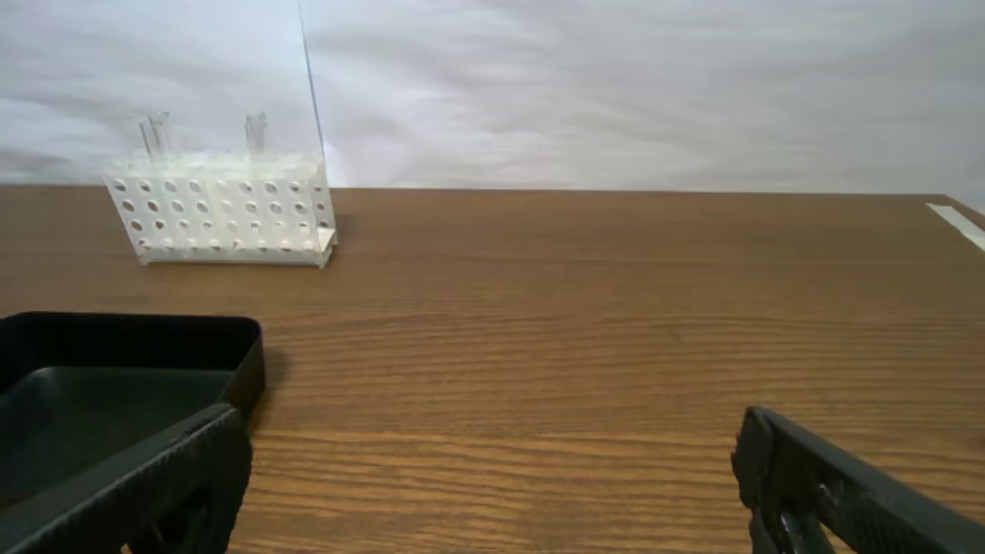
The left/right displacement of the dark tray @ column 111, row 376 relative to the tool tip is 10.5in left.
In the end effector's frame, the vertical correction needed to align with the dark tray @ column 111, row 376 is 5.8in down.
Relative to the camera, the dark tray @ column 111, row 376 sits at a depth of 13.6in.
